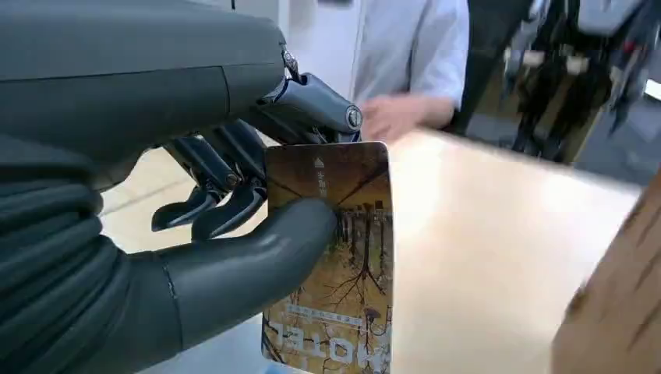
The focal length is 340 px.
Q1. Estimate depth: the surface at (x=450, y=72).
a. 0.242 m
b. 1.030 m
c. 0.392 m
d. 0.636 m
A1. d. 0.636 m

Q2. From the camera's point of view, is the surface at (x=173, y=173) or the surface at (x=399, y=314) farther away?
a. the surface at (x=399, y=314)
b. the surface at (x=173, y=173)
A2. b. the surface at (x=173, y=173)

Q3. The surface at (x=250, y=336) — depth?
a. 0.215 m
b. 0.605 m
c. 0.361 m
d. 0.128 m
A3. a. 0.215 m

